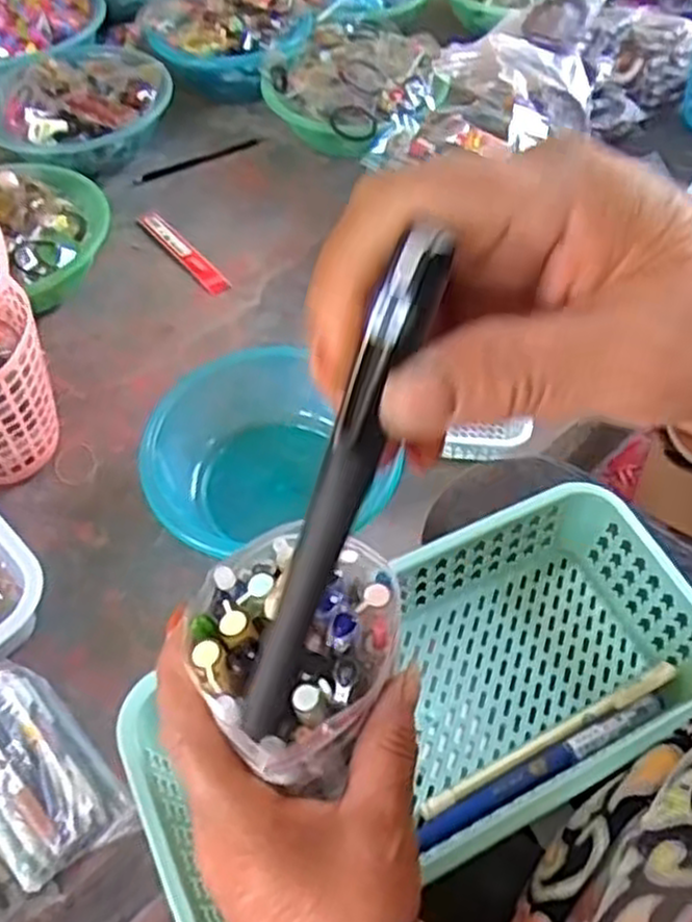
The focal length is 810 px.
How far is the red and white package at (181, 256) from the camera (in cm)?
96.8
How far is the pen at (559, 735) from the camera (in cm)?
38.4
